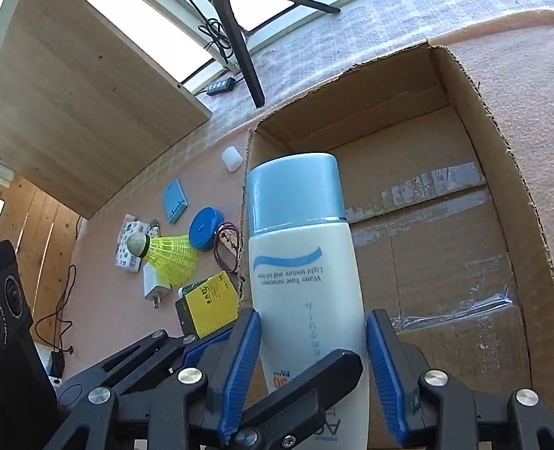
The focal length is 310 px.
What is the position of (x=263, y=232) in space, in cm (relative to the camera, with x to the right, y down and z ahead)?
(-0.5, 0.3, 12.3)

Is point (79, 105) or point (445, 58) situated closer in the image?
point (445, 58)

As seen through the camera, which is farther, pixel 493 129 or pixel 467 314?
pixel 467 314

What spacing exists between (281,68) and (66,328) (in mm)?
772

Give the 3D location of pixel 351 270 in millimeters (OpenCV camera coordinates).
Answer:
(27, 17, 114)

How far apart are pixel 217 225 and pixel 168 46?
1.239 ft

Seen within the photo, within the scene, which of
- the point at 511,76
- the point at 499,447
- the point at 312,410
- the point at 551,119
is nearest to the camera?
the point at 499,447

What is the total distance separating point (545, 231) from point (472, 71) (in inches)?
6.16

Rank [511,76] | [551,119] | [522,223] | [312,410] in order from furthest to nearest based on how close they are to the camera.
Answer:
[511,76] → [551,119] → [522,223] → [312,410]

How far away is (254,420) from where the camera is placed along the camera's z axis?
0.076 metres

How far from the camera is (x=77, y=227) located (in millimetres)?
808

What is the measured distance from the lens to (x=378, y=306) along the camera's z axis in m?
0.196

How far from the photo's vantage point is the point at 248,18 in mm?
447

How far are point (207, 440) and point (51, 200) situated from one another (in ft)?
3.211

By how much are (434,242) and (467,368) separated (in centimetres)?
8.5

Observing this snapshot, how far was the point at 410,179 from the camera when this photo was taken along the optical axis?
213 millimetres

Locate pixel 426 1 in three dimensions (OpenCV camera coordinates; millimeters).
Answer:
(173, -280, 282)

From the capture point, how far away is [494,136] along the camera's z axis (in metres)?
0.132

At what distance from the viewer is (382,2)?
0.330 metres

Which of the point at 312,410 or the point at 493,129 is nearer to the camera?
the point at 312,410

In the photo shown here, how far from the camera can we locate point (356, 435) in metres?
0.107

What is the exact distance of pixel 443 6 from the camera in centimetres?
26.3

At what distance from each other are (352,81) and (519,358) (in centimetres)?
21.7
